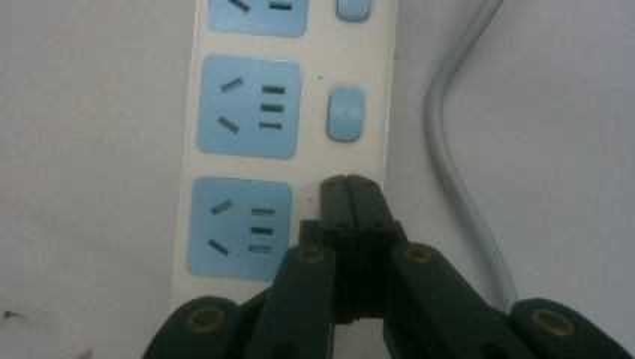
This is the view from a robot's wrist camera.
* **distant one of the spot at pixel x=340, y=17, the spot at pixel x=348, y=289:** the spot at pixel x=340, y=17
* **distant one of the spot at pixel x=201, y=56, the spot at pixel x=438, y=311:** the spot at pixel x=201, y=56
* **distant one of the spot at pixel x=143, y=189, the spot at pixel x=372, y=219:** the spot at pixel x=143, y=189
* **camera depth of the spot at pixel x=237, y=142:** 11.2cm
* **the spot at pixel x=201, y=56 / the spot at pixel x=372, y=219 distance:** 8.2cm
